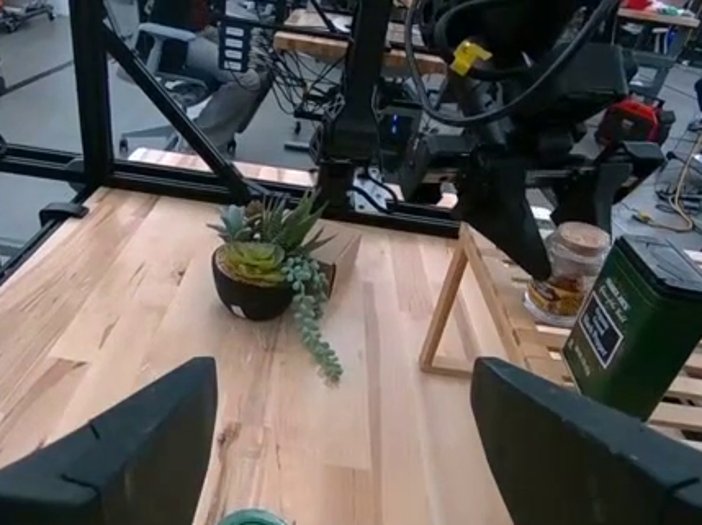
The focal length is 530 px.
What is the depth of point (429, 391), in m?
0.519
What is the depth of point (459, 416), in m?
0.496
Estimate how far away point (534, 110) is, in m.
0.336
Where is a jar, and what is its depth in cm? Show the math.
Pixel: (578, 244)
Opposite edges: (547, 323), (585, 223)
Apparent size = √((585 − 547)² + (323 − 223)²) = 107 px
Actual size ≈ 6.6 cm
Distance = focal length × actual size ÷ apparent size = 530 × 6.6 ÷ 107 = 32.7 cm
